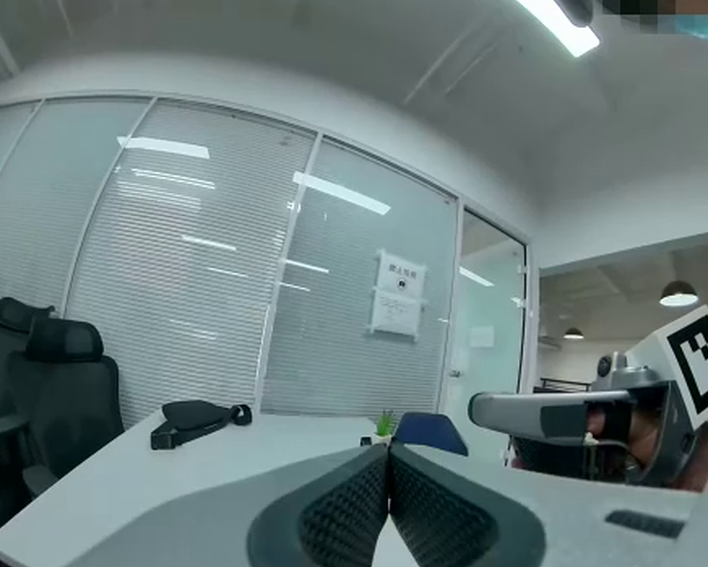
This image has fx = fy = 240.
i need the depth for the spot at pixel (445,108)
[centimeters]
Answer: About 188.1 centimeters
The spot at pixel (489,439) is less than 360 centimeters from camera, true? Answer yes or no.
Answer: Yes
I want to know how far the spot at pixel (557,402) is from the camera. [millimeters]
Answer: About 107 millimeters
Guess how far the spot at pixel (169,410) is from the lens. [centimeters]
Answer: About 68.5 centimeters
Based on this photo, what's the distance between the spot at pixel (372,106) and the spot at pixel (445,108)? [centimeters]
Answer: About 73.8 centimeters
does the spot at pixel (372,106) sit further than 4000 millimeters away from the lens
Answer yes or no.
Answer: No
